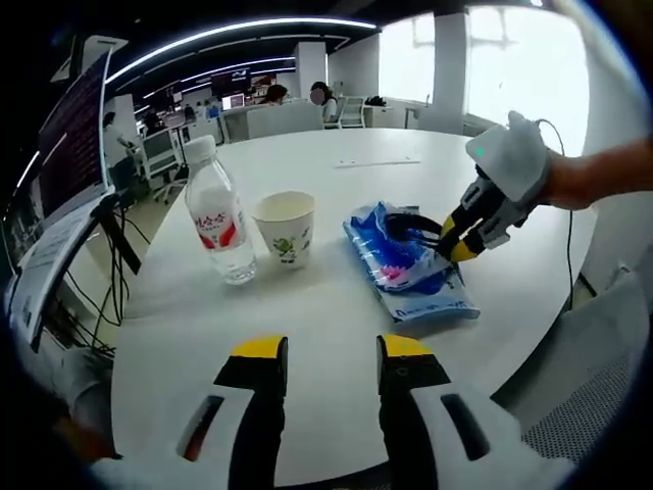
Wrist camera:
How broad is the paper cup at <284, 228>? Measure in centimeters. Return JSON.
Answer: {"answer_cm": 6.3}
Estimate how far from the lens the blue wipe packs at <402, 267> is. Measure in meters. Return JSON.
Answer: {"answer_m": 0.244}
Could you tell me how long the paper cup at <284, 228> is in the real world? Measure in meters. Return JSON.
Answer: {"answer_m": 0.089}
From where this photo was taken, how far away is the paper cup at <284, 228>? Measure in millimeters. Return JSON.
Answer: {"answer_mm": 225}
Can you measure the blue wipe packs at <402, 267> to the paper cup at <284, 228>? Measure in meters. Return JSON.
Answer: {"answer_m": 0.143}
